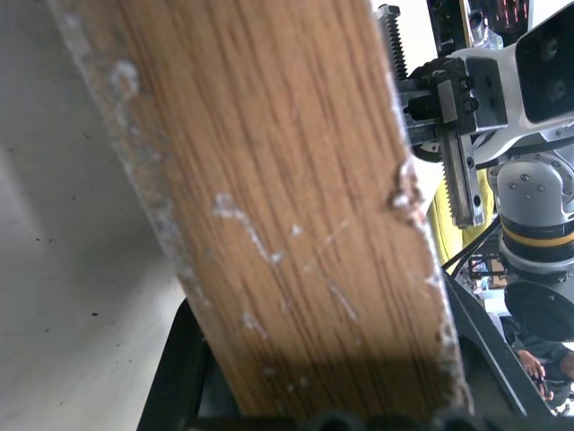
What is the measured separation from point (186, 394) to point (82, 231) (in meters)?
0.062

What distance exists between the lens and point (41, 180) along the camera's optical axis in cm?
9.0

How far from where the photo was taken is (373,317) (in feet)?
0.185

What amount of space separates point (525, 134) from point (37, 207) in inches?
7.69

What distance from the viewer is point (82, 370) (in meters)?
0.098

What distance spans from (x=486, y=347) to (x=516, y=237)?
0.833 ft

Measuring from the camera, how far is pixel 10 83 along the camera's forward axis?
8.4 centimetres

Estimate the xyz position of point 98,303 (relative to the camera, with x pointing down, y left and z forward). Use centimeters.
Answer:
(2.5, 5.5, 10.2)

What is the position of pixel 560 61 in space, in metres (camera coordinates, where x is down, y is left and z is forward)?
(-0.063, -0.111, 0.141)

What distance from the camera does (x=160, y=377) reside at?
62 millimetres

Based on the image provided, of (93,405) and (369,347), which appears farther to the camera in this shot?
(93,405)

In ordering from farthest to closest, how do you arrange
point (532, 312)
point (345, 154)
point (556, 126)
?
point (532, 312) > point (556, 126) > point (345, 154)

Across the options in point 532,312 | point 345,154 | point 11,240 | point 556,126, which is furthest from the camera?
point 532,312

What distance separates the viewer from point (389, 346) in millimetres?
57

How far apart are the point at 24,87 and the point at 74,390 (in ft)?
0.267

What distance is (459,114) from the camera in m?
0.153

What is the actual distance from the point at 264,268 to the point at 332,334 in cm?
1.6

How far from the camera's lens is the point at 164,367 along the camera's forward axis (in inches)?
2.50

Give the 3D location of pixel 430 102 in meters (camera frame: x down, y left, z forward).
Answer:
(-0.052, -0.065, 0.159)

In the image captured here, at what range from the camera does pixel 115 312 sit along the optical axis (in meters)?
0.106

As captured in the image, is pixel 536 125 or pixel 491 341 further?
pixel 536 125

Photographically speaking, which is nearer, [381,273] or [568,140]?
[381,273]
